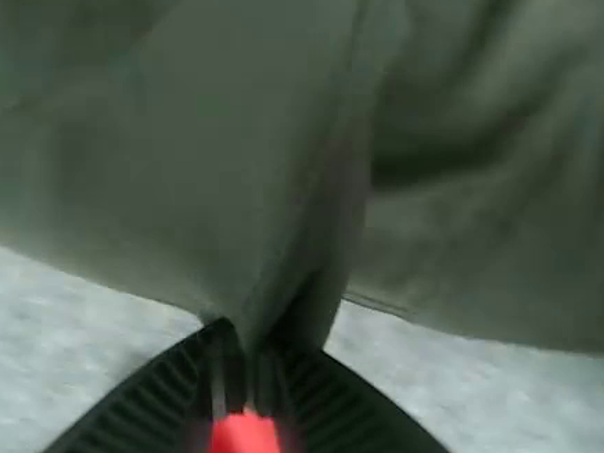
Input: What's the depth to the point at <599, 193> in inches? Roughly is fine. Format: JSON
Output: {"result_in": 8}
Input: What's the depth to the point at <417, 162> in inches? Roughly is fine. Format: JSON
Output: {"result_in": 7}
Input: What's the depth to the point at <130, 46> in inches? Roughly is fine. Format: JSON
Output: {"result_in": 7}
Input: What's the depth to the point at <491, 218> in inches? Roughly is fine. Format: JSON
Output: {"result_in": 8}
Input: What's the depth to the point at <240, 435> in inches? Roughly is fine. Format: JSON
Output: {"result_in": 8}
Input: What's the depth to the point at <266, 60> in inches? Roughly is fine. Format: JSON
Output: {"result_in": 7}
